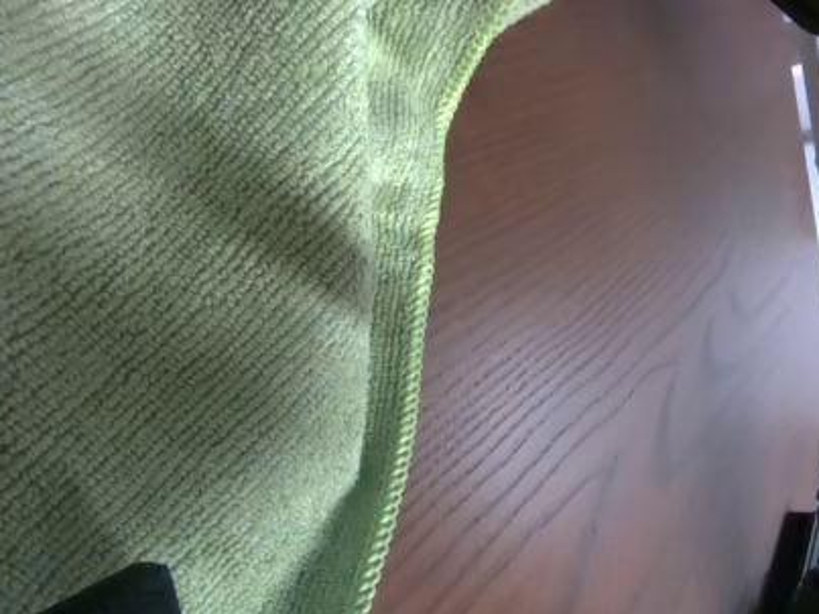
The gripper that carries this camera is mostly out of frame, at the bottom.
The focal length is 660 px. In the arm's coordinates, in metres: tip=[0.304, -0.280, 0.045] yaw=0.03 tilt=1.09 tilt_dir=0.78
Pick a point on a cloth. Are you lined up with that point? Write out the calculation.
Cloth: pixel (131, 173)
Spot straight below the gripper: (257, 575)
Error right in the image ≈ -0.031 m
Error up in the image ≈ 0.068 m
Image right, in the arm's axes = (cos(yaw), sin(yaw)) = (cos(0.03), sin(0.03)) = (1.000, 0.030)
Image up, in the arm's axes = (-sin(yaw), cos(yaw)) = (-0.030, 1.000)
Move = error right × image right + error up × image up = -0.031 × (1.000, 0.030) + 0.068 × (-0.030, 1.000) = (-0.033, 0.067) m
Target = tip + move = (0.304, -0.280) + (-0.033, 0.067) = (0.271, -0.213) m
Distance to move = √((-0.033)² + 0.067²) = 0.075 m
Lined up (within 0.02 m)? 0.075 ≥ 0.02, so no
